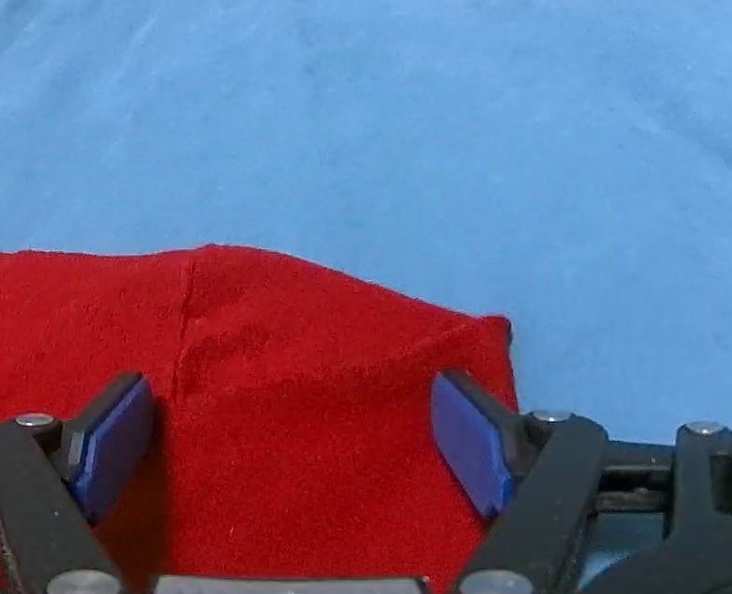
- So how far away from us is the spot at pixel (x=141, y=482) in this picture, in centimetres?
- 12.7 cm or so.
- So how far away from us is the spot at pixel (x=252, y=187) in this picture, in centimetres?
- 22.2 cm or so.
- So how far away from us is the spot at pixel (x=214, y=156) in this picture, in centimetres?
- 24.0 cm or so.
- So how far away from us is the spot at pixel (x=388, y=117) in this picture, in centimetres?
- 24.6 cm or so.
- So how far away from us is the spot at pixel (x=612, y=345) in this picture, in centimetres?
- 15.6 cm or so.
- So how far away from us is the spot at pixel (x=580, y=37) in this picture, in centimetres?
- 28.0 cm or so.
